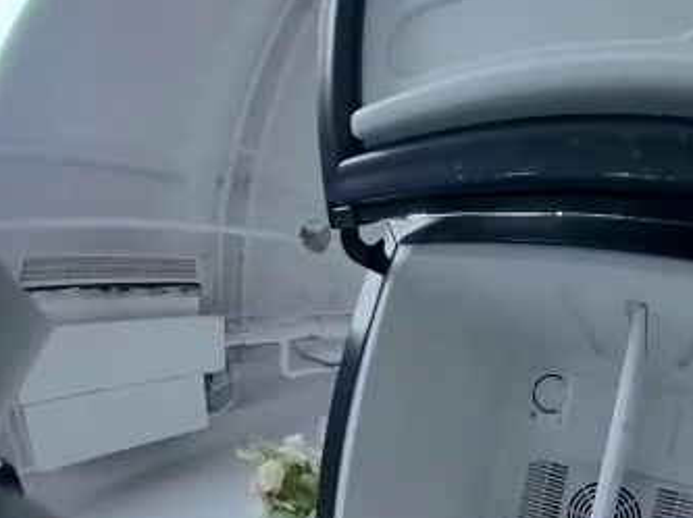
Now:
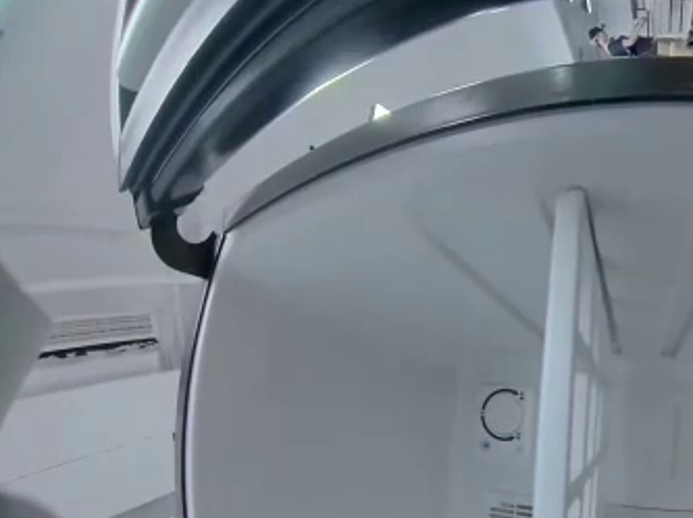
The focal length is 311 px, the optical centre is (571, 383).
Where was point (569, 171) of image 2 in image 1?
[642, 275]
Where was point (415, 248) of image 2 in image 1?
[541, 286]
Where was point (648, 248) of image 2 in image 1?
[674, 308]
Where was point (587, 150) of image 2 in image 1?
[653, 270]
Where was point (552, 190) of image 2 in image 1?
[631, 279]
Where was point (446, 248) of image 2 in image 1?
[560, 290]
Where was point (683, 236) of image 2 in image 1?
out of view
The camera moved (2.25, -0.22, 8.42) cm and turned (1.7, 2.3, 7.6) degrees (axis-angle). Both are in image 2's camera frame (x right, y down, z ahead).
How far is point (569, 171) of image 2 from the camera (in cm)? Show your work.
In image 1: (642, 275)
Lens distortion: too large to triangulate
Depth by eye ≈ 8.3 cm
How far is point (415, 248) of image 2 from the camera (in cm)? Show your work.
In image 1: (541, 286)
Lens distortion: too large to triangulate
Depth by eye ≈ 11.3 cm
